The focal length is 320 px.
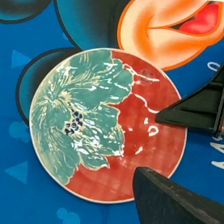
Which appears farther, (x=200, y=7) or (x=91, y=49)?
(x=200, y=7)

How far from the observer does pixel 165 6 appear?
540 millimetres

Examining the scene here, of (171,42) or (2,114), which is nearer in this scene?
(2,114)

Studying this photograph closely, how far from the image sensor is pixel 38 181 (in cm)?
41.9

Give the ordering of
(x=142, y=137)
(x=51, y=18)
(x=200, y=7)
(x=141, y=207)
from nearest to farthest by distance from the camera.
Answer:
(x=141, y=207) → (x=142, y=137) → (x=51, y=18) → (x=200, y=7)

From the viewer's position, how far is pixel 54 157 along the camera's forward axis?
41.8cm

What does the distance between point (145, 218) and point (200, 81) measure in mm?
407

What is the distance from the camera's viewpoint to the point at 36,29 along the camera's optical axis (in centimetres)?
48.8

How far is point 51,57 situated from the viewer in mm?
478

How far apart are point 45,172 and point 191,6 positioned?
353 mm

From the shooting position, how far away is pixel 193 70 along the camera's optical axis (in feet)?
1.691

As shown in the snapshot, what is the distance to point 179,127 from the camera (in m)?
0.461

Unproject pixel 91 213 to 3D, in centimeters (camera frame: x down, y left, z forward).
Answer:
(13.8, 2.7, 42.1)

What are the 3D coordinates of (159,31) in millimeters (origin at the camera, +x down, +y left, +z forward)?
(-125, -71, 526)

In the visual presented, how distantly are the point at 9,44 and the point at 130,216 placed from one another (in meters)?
0.309

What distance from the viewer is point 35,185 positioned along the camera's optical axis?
417 mm

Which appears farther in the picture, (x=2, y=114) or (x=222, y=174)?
(x=222, y=174)

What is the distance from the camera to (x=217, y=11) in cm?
55.5

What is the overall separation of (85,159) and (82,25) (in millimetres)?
213

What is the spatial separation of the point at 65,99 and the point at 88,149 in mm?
78

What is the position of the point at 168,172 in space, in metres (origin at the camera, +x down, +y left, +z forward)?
(0.081, -0.073, 0.436)

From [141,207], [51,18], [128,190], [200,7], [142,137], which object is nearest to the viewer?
[141,207]

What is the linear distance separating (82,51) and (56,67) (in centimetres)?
5.7
